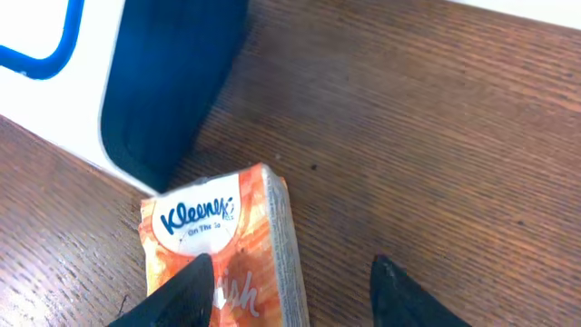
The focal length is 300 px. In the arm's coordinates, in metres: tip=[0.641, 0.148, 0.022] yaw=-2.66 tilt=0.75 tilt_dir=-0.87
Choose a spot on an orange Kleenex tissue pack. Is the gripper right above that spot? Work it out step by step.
Orange Kleenex tissue pack: pixel (227, 232)
Where the gripper would land: (287, 270)
Offset right in the picture ~ -0.019 m
Offset up in the picture ~ 0.012 m
Picture right, in the arm's axes = (cos(yaw), sin(yaw)) = (cos(-2.66), sin(-2.66)) = (-0.886, -0.463)
Picture up, in the arm's axes = (-sin(yaw), cos(yaw)) = (0.463, -0.886)
Move = offset right * picture right + offset up * picture up = -0.019 * (-0.886, -0.463) + 0.012 * (0.463, -0.886) = (0.022, -0.002) m
Target = tip + move = (0.641, 0.148) + (0.022, -0.002) = (0.663, 0.146) m
Length of the move = sqrt(0.022**2 + (-0.002)**2) = 0.022 m
Lined up (within 0.02 m)? 0.022 >= 0.02, so no
